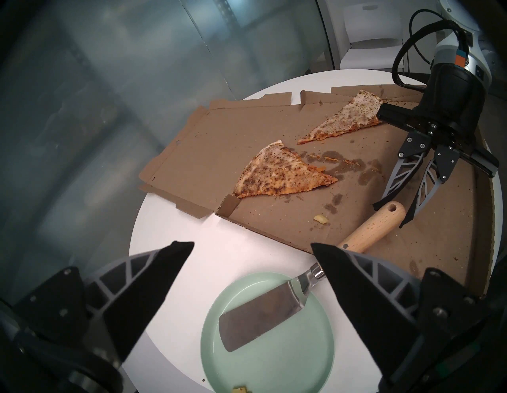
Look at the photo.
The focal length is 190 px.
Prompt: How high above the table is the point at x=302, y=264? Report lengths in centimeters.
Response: about 0.0 cm

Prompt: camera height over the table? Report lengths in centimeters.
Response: about 29.0 cm

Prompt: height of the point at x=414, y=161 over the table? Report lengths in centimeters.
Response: about 10.6 cm

